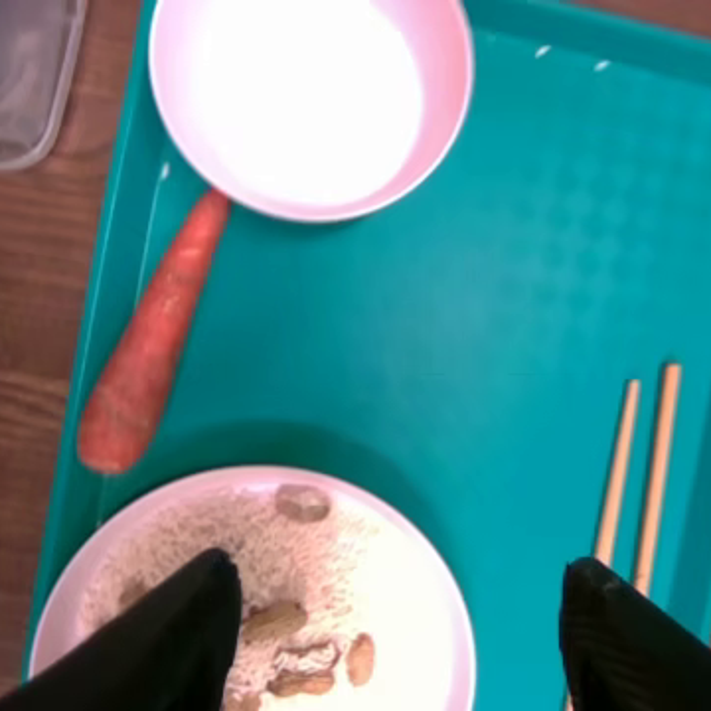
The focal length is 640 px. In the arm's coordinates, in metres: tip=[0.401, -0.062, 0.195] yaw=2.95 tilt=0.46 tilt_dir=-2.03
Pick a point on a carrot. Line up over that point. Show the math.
Carrot: at (121, 415)
Spot straight below the gripper: (344, 424)
Gap right in the picture ≈ -0.090 m
Gap up in the picture ≈ 0.007 m
Picture right, in the arm's axes = (cos(yaw), sin(yaw)) = (cos(2.95), sin(2.95)) = (-0.982, 0.190)
Picture up, in the arm's axes = (-sin(yaw), cos(yaw)) = (-0.190, -0.982)
Move = gap right × picture right + gap up × picture up = -0.090 × (-0.982, 0.190) + 0.007 × (-0.190, -0.982) = (0.087, -0.024) m
New position = tip + move = (0.401, -0.062) + (0.087, -0.024) = (0.488, -0.086) m
Distance to move = √(0.087² + (-0.024)²) = 0.090 m
Lined up already (within 0.02 m)? 0.090 ≥ 0.02, so no
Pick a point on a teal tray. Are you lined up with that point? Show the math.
Teal tray: at (425, 336)
Spot straight below the gripper: (344, 424)
Gap right in the picture ≈ 0.036 m
Gap up in the picture ≈ 0.041 m
Picture right, in the arm's axes = (cos(yaw), sin(yaw)) = (cos(2.95), sin(2.95)) = (-0.982, 0.190)
Picture up, in the arm's axes = (-sin(yaw), cos(yaw)) = (-0.190, -0.982)
Move = gap right × picture right + gap up × picture up = 0.036 × (-0.982, 0.190) + 0.041 × (-0.190, -0.982) = (-0.043, -0.033) m
New position = tip + move = (0.401, -0.062) + (-0.043, -0.033) = (0.358, -0.095) m
Distance to move = √((-0.043)² + (-0.033)²) = 0.054 m
Lined up (within 0.02 m)? 0.054 ≥ 0.02, so no
